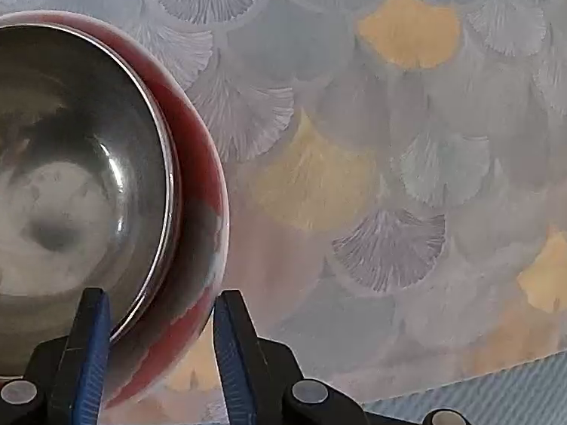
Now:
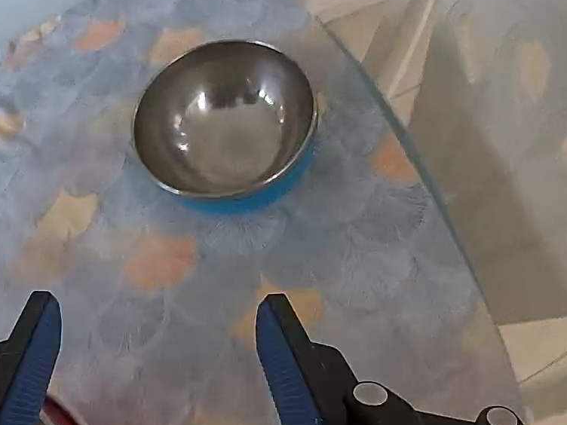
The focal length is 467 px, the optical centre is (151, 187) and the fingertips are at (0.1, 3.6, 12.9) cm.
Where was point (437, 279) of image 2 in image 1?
out of view
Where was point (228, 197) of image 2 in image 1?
out of view
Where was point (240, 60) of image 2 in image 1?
out of view
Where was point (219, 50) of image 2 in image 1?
out of view
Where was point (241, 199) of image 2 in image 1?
out of view
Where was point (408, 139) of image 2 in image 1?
out of view
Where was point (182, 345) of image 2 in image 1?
[286, 31]
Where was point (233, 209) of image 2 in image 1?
out of view
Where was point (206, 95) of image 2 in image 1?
out of view
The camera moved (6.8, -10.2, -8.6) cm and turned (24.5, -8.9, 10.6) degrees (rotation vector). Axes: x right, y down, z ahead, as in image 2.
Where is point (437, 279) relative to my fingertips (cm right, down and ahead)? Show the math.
Same point in image 1: out of view, so can't triangulate
Depth by eye ≈ 24.4 cm
Right of the camera ≈ 17.6 cm
Down from the camera ≈ 5.7 cm
Offset = (right, down, depth) − fingertips = (17.6, 5.7, 24.4) − (0.1, 3.6, 12.9) = (17.5, 2.1, 11.5) cm
Is that point where the fingertips would close? no
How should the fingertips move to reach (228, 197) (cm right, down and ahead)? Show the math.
Same point in image 1: out of view, so can't triangulate
Depth by eye ≈ 25.7 cm
Right of the camera = (x − centre x) × depth / focal length = (228 − 151) × 25.7 / 467 = 4.2 cm
Down from the camera = (y − centre y) × depth / focal length = (197 − 187) × 25.7 / 467 = 0.6 cm
Offset = (right, down, depth) − fingertips = (4.2, 0.6, 25.7) − (0.1, 3.6, 12.9) = (4.1, -3.0, 12.8) cm
Is that point where the fingertips would close? no
